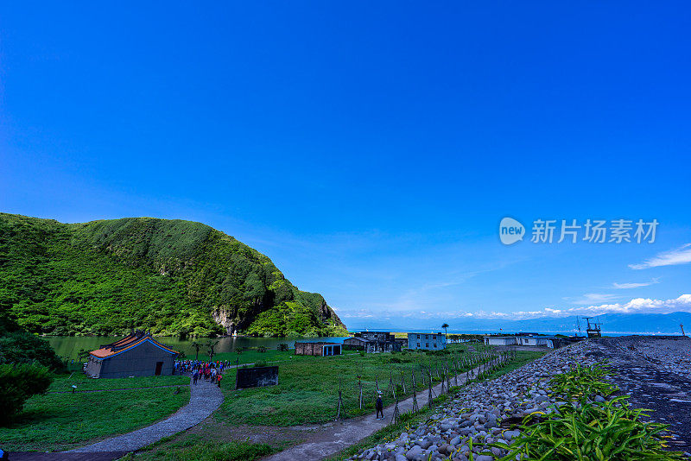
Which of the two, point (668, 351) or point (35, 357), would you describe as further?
point (668, 351)

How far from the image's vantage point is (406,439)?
11852 mm

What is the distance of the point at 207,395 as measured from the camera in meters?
33.3

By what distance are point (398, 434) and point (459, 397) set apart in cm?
1220

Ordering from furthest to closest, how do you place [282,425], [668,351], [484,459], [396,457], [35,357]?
[668,351] → [35,357] → [282,425] → [396,457] → [484,459]

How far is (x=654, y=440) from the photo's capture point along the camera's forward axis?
22.8 feet

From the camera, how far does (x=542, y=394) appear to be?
42.3 feet

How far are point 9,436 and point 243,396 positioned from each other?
17173 millimetres

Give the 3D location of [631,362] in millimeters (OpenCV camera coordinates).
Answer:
(24463, 11254, 25500)

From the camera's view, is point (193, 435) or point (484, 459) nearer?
point (484, 459)

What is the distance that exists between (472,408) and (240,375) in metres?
30.4

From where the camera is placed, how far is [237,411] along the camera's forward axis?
2580 cm

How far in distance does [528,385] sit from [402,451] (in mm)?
11319

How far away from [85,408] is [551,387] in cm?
3597

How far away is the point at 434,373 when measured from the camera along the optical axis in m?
44.2

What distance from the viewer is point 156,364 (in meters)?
47.2

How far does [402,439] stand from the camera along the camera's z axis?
479 inches

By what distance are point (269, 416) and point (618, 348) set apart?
58.9m

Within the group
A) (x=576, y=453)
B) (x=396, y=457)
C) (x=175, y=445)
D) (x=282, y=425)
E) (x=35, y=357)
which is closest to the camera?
(x=576, y=453)

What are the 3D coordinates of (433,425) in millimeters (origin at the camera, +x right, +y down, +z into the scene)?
(3906, 8677, 13297)

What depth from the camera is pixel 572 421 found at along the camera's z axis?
7137 millimetres

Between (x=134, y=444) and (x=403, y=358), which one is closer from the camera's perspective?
(x=134, y=444)

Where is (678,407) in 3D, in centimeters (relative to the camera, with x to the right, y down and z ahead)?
(1155, 616, 1035)
